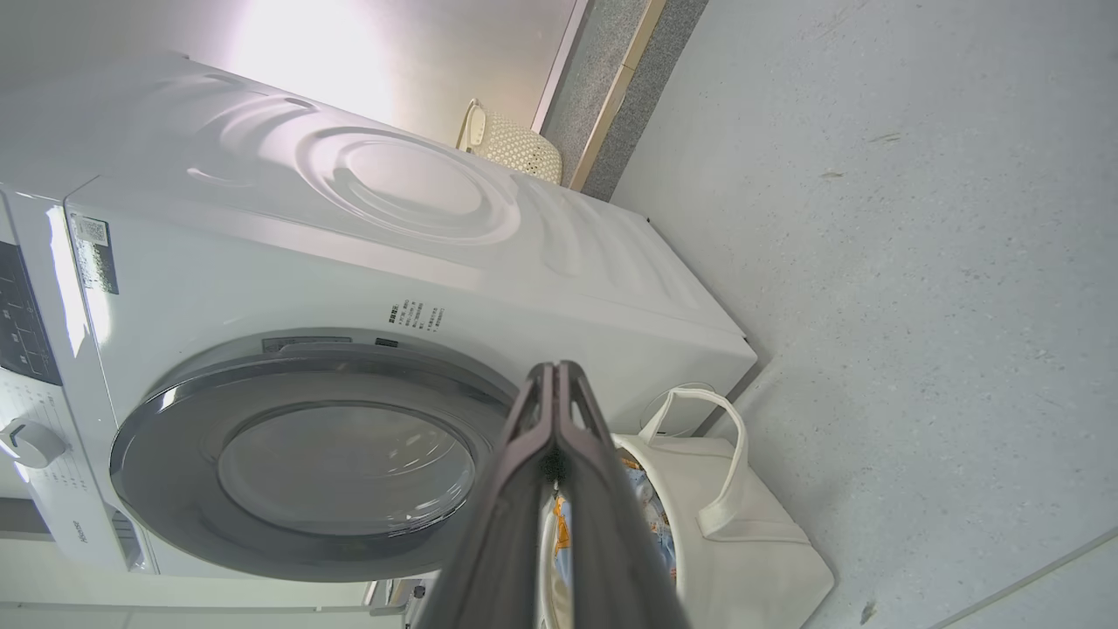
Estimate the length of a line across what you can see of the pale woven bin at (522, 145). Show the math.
Physical span ≈ 24.6 cm
Edge pixels: (464, 123), (561, 160)
Apparent span = √((561 − 464)² + (160 − 123)²) = 104 px
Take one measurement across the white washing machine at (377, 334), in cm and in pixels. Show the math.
Physical span ≈ 65.0 cm
Edge pixels: (377, 123), (377, 577)
Apparent span = 577 − 123 = 454 px
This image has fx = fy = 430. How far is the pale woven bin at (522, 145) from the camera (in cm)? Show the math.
Depth = focal length × physical span / apparent span = 430 × 24.6 / 104 = 101.7 cm
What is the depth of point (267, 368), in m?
0.370
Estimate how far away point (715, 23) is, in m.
0.842
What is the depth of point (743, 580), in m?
0.387
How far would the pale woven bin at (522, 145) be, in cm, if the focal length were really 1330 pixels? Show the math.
Depth = focal length × physical span / apparent span = 1330 × 24.6 / 104 = 314.6 cm
